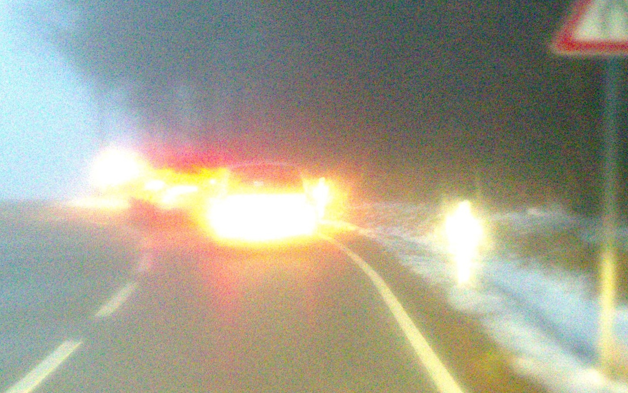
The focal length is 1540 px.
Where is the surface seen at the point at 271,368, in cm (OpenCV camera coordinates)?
(-30, 123, 1106)

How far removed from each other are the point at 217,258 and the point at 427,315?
351 inches

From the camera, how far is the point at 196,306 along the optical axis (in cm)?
1549

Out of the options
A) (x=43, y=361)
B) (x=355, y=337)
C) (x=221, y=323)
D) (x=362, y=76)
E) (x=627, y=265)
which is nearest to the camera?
(x=43, y=361)

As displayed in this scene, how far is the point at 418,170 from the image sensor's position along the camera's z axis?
1633 inches

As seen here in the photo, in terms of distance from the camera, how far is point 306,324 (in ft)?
45.8

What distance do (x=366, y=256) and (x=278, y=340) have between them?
9.99 m

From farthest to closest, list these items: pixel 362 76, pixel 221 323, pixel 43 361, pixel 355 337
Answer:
pixel 362 76 > pixel 221 323 > pixel 355 337 > pixel 43 361

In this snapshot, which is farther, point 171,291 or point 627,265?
point 627,265

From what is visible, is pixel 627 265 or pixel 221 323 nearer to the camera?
pixel 221 323

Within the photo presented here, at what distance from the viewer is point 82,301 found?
16.3m

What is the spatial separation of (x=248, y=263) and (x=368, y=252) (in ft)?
6.32

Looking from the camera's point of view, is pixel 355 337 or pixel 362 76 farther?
pixel 362 76

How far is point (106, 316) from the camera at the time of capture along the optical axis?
1470cm

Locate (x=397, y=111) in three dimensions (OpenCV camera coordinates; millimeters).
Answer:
(2373, -2387, 43683)

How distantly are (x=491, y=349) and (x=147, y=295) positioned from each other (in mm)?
6276

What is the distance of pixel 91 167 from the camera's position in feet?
176

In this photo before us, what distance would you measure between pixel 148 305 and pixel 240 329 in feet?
9.25

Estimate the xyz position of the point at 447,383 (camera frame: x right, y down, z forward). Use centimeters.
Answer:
(90, 125, 1041)

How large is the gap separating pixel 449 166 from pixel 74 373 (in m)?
29.1

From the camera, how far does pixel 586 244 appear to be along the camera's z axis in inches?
923

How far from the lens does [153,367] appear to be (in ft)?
37.4

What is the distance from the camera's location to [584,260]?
2165cm
